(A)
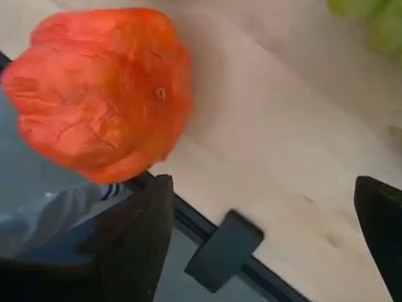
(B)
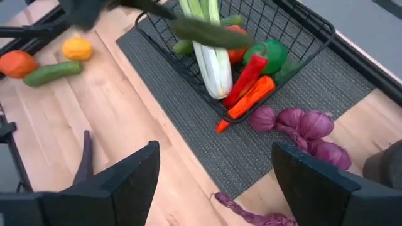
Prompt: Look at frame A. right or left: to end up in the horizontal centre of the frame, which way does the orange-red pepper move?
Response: right

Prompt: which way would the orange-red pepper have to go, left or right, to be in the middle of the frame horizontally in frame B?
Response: left

